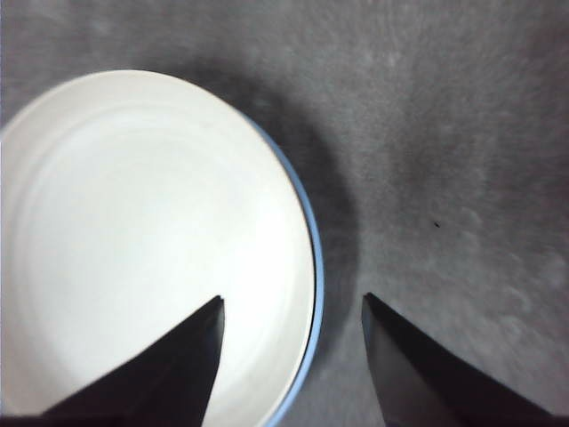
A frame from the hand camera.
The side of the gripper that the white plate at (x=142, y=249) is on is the left.
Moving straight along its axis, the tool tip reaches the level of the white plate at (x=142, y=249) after 4 inches.
